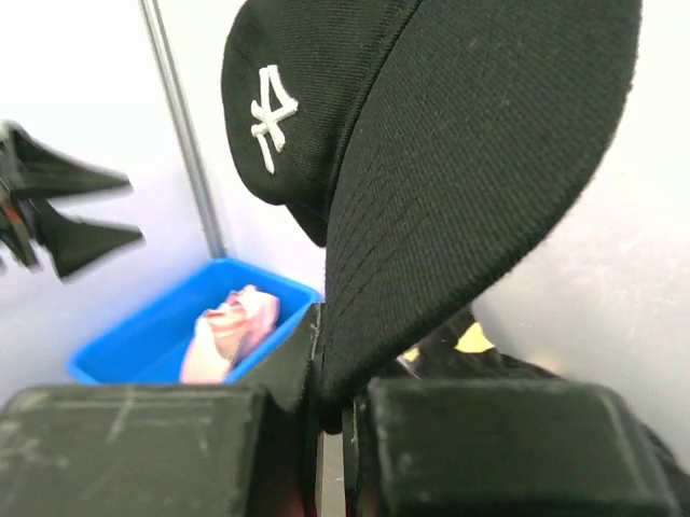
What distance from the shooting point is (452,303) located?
0.216ft

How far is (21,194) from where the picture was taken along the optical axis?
310mm

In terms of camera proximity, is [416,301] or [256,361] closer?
[416,301]

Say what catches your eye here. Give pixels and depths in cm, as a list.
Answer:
- brim (453, 183): 7.2 cm

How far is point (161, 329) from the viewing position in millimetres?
888

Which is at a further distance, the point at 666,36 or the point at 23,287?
the point at 23,287

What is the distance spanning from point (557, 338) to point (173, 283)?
2.506 feet

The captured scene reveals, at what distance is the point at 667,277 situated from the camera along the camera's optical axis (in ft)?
1.50

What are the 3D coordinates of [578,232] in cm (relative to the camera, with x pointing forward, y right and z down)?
(49.3, 28.0, -3.7)

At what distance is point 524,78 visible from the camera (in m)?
0.07

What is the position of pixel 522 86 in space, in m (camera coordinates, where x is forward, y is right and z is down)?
(0.065, 0.028, -0.027)

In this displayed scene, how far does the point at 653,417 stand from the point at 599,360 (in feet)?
0.32

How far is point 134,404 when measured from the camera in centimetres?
3.4

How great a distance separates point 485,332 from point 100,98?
738 mm

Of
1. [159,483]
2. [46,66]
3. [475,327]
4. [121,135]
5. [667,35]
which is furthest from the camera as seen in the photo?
[121,135]

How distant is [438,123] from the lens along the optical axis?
0.08 metres

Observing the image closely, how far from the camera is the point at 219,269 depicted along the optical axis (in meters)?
0.98

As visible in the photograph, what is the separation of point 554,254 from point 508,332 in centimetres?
15.0
